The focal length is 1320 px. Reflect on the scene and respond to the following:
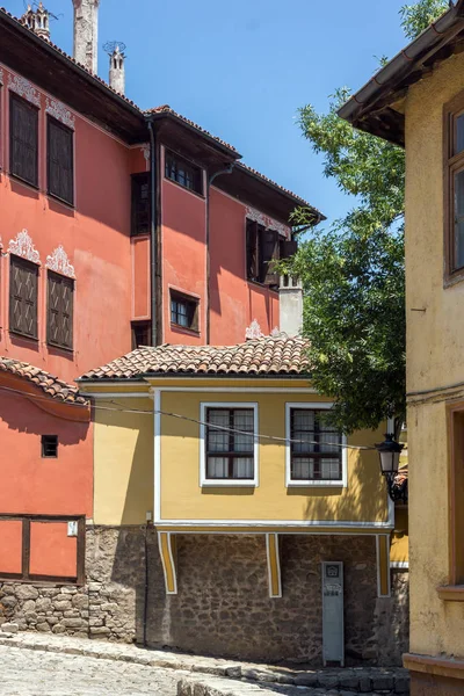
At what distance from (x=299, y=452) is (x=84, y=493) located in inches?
169

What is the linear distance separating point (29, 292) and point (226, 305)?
8.36 meters

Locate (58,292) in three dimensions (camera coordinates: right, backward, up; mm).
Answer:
(-3745, -28531, 1190)

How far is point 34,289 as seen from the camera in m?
27.7

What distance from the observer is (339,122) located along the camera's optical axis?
782 inches

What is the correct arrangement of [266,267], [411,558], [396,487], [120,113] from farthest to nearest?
[266,267] → [120,113] → [396,487] → [411,558]

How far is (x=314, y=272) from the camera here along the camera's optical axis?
19.1 m

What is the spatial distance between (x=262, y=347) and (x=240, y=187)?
10.8 metres

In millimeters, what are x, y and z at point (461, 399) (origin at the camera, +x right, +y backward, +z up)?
(2167, -12500, -488)

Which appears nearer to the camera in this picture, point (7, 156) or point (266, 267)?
point (7, 156)

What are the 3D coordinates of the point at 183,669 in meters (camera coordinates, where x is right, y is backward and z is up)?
(-0.83, -22.84, -5.57)

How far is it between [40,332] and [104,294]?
10.2 feet

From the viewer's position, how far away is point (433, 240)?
13.3 metres

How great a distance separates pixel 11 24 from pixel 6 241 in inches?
171

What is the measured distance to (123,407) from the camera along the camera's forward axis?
2553 centimetres

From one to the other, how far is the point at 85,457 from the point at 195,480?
2476mm

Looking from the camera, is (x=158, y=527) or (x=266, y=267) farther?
(x=266, y=267)

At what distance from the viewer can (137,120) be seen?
31.2m

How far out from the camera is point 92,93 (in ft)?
97.3

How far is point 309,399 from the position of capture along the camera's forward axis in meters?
24.6

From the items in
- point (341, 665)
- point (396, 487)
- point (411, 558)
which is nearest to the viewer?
point (411, 558)

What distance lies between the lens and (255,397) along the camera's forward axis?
2464 cm

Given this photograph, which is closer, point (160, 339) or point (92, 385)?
point (92, 385)
